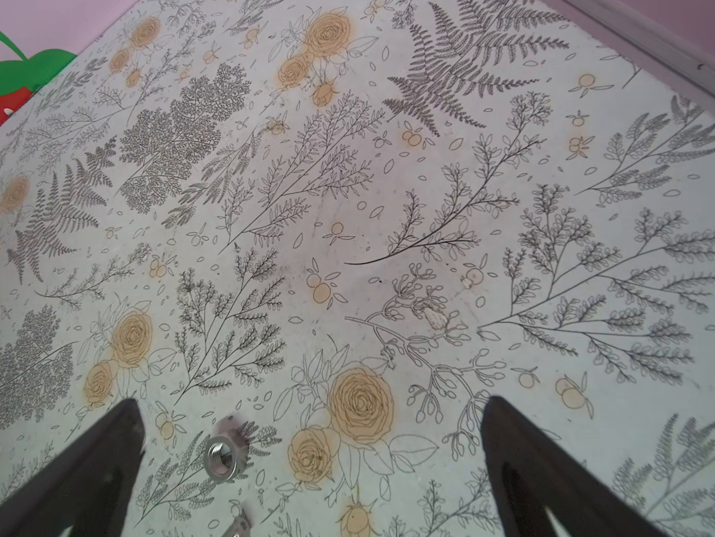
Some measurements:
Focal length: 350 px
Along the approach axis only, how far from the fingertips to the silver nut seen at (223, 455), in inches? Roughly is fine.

3 inches

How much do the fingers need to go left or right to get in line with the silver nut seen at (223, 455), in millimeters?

57 millimeters to the left

